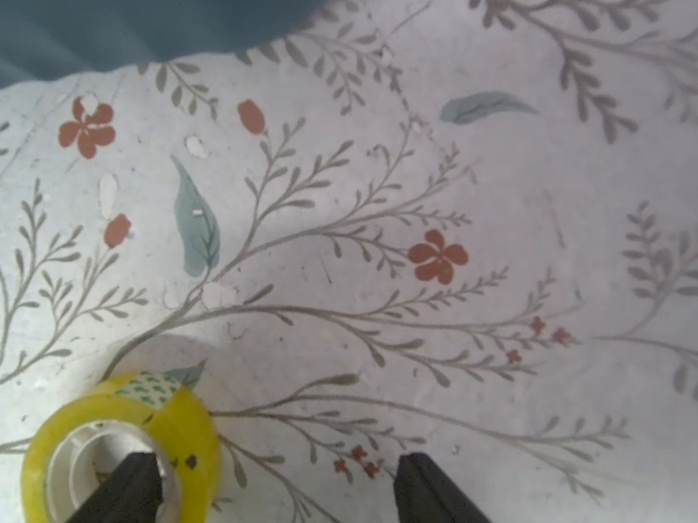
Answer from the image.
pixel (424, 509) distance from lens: 86 mm
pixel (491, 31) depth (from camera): 109 mm
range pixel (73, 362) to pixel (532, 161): 140 mm
